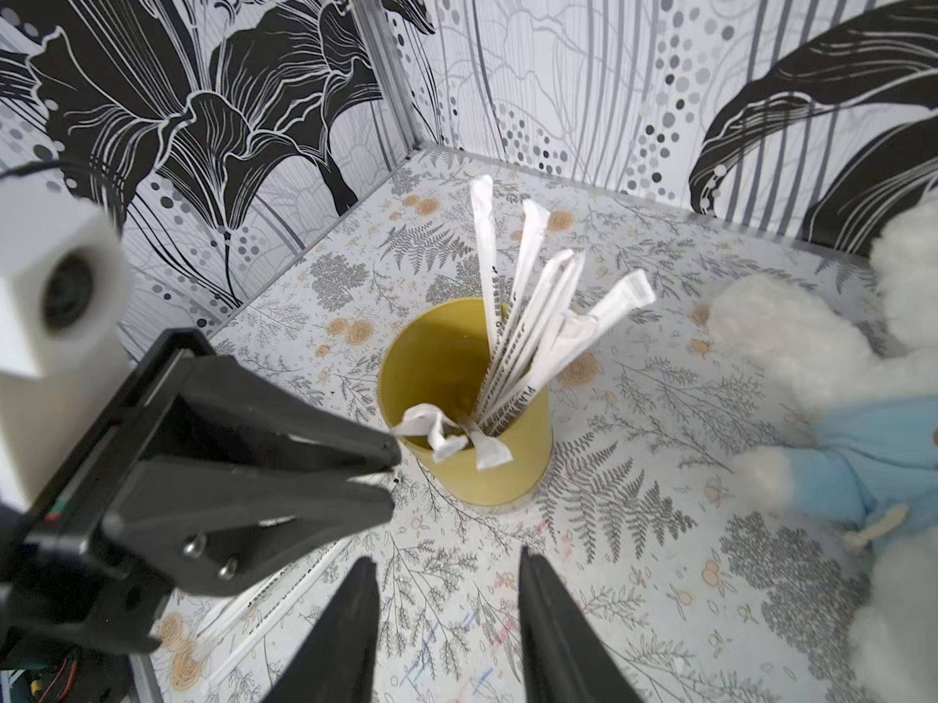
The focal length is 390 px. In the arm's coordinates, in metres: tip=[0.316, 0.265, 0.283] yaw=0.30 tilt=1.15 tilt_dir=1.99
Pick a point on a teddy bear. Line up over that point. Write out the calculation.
Teddy bear: pixel (906, 470)
Spot straight below the gripper: (540, 654)
Gap right in the image ≈ 0.232 m
Gap up in the image ≈ 0.077 m
Image right, in the arm's axes = (cos(yaw), sin(yaw)) = (cos(0.30), sin(0.30)) = (0.955, 0.296)
Image up, in the arm's axes = (-sin(yaw), cos(yaw)) = (-0.296, 0.955)
Move = gap right × image right + gap up × image up = 0.232 × (0.955, 0.296) + 0.077 × (-0.296, 0.955) = (0.199, 0.142) m
Goal = tip + move = (0.316, 0.265) + (0.199, 0.142) = (0.515, 0.407) m
Distance to move = √(0.199² + 0.142²) = 0.244 m
Lined up to begin with (within 0.02 m)? 0.244 ≥ 0.02, so no
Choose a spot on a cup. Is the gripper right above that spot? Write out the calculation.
Cup: pixel (437, 362)
Spot straight below the gripper: (540, 654)
Gap right in the image ≈ -0.052 m
Gap up in the image ≈ 0.180 m
Image right, in the arm's axes = (cos(yaw), sin(yaw)) = (cos(0.30), sin(0.30)) = (0.955, 0.296)
Image up, in the arm's axes = (-sin(yaw), cos(yaw)) = (-0.296, 0.955)
Move = gap right × image right + gap up × image up = -0.052 × (0.955, 0.296) + 0.180 × (-0.296, 0.955) = (-0.103, 0.157) m
Goal = tip + move = (0.316, 0.265) + (-0.103, 0.157) = (0.213, 0.422) m
Distance to move = √((-0.103)² + 0.157²) = 0.188 m
Lined up (within 0.02 m)? 0.188 ≥ 0.02, so no
